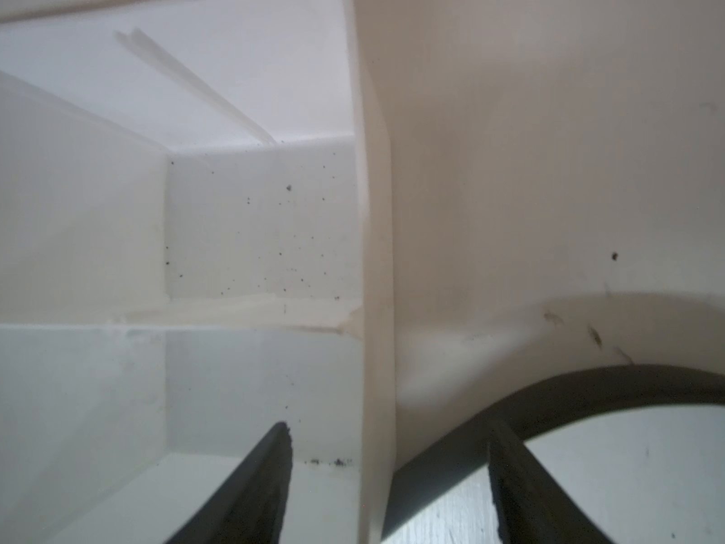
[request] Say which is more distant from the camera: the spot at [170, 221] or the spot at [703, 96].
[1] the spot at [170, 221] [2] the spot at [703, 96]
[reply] [1]
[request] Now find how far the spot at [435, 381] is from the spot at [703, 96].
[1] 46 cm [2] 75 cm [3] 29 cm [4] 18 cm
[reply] [4]
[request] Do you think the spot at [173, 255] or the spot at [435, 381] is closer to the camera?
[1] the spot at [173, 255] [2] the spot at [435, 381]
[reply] [2]
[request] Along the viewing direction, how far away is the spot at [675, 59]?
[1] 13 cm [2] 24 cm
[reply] [1]
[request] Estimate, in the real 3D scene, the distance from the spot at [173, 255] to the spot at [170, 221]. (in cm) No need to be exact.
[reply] 2 cm.
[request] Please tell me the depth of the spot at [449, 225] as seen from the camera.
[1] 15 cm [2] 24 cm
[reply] [1]
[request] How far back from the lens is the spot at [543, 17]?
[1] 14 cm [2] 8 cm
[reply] [1]
